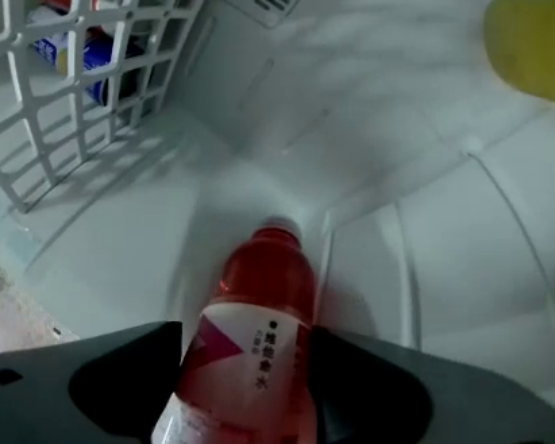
Question: From the camera's point of view, which is nearer: pixel (301, 172) or pixel (114, 141)?
Answer: pixel (114, 141)

Question: From the camera's point of view, which is nearer: pixel (295, 112) or pixel (212, 344)?
Answer: pixel (212, 344)

Question: From the camera's point of view, which is nearer: pixel (99, 307) or pixel (357, 147)?
Answer: pixel (99, 307)

Question: distance from pixel (357, 147) to pixel (301, 172) (mm)?
Answer: 57

Question: Pixel (269, 56) is how far from the camera (mm)?
Answer: 136

